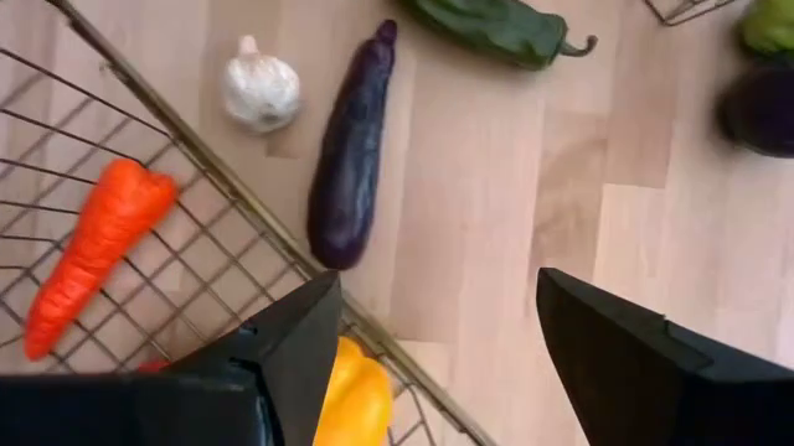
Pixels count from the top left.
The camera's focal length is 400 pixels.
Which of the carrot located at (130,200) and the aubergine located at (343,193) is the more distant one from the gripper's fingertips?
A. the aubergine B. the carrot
B

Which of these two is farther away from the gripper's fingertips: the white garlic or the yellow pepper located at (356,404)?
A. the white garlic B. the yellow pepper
A

